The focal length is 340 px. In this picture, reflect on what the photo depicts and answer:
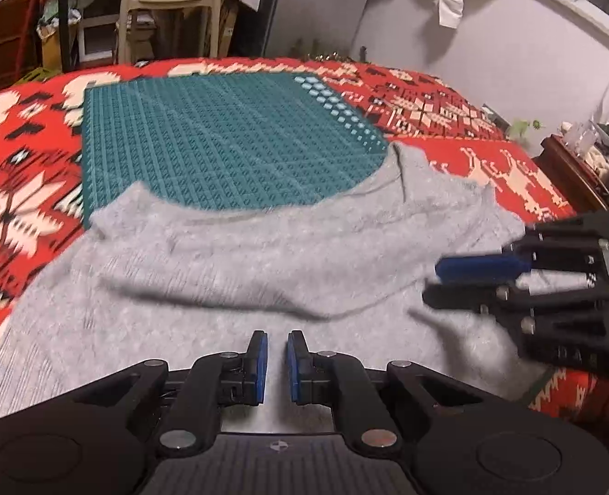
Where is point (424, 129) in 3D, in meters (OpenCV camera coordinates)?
(0.159, -0.155, 0.411)

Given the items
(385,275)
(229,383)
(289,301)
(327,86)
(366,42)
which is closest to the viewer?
(229,383)

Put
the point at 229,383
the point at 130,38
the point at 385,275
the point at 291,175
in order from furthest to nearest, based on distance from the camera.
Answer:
the point at 130,38, the point at 291,175, the point at 385,275, the point at 229,383

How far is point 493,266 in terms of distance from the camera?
176 millimetres

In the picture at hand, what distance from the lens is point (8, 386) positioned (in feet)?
0.363

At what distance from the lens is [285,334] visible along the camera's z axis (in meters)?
0.173

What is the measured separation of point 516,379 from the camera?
0.647 ft

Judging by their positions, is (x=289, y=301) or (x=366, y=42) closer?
(x=289, y=301)

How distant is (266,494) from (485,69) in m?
1.560

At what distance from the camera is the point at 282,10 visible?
4.327ft

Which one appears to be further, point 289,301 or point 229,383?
point 289,301

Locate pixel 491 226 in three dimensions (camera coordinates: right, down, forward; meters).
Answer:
(0.180, -0.021, 0.294)

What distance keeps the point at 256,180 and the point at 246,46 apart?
5.293ft

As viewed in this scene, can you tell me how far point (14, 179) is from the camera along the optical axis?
0.637ft

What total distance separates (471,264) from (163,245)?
179 millimetres

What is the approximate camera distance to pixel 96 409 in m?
0.061

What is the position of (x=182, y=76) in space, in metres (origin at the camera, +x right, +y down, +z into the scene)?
(-0.138, -0.200, 0.345)

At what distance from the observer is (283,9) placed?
4.324 ft

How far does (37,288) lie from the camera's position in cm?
14.5

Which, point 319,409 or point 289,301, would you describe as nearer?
point 319,409

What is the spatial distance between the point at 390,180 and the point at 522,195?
241 millimetres

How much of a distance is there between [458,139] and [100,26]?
1752 millimetres

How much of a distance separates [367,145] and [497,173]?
20.4 centimetres
